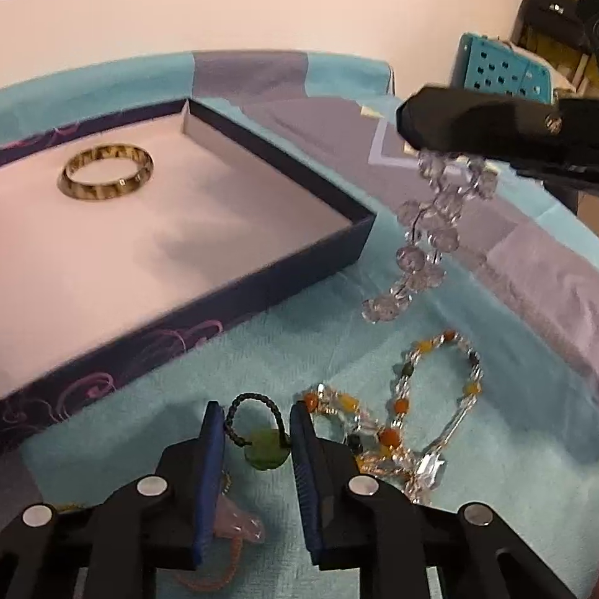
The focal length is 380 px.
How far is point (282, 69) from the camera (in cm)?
40.5
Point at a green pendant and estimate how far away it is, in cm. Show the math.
Position in the image: (266, 454)
Endpoints: (247, 461), (280, 441)
Size in the image = sqrt((280 - 247)^2 + (461 - 441)^2) = 39 px
Real size ≈ 1.3 cm
Depth = focal length * real size / size in the image = 380 * 1.3 / 39 = 12.7 cm
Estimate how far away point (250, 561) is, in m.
0.107
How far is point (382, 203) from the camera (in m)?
0.252
